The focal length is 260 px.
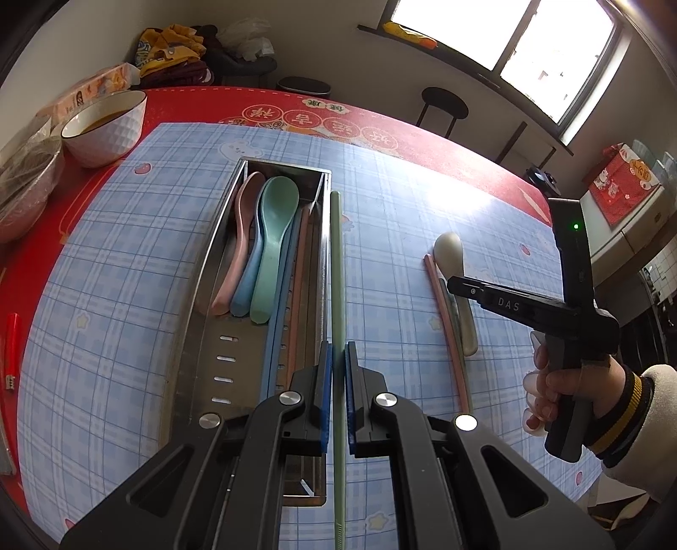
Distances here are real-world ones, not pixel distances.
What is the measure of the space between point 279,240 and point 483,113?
1.453 meters

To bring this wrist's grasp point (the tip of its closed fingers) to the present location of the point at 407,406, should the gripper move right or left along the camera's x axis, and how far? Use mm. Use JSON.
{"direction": "right", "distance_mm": 23}

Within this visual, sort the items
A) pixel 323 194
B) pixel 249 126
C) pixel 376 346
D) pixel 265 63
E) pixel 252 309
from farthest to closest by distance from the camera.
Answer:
pixel 265 63 > pixel 249 126 > pixel 323 194 > pixel 376 346 > pixel 252 309

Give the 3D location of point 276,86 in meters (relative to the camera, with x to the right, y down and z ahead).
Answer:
(-0.244, -0.798, 0.830)

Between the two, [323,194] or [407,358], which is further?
[323,194]

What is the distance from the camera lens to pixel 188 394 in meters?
0.144

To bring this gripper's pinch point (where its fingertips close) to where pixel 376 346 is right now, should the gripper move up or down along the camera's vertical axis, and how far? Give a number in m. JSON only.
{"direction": "down", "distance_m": 0.020}

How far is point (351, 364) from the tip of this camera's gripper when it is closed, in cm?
3.2

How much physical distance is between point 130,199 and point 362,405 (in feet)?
1.032

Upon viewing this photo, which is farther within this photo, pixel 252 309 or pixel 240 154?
pixel 240 154

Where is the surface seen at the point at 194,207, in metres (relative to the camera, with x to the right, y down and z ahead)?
(-0.149, -0.077, 0.237)

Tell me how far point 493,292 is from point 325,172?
196mm

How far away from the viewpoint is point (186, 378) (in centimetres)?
14.1

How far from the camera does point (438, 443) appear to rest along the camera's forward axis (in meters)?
0.063

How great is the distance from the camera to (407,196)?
0.342 meters

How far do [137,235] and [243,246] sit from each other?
122 mm

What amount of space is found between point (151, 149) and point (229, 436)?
0.388 m

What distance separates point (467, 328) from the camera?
23.5cm

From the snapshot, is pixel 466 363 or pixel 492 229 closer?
pixel 466 363

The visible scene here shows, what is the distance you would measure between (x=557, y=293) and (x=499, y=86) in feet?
4.493

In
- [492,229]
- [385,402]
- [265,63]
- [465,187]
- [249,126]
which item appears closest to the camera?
[385,402]

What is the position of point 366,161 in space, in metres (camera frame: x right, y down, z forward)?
(0.046, -0.181, 0.364)

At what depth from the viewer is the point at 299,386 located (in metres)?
0.088

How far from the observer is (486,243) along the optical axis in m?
0.343

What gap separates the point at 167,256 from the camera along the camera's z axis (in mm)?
202

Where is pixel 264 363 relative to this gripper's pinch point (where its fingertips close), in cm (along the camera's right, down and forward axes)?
(-5.3, 2.5, 5.0)

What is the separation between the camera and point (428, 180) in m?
0.388
